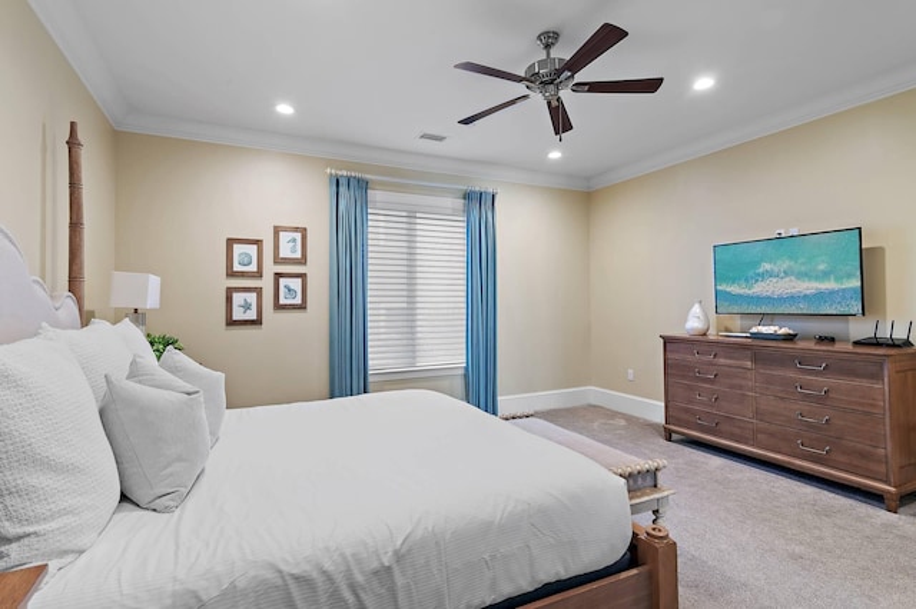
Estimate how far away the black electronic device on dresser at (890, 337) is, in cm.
295.0
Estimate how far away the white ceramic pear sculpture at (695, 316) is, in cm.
407.0
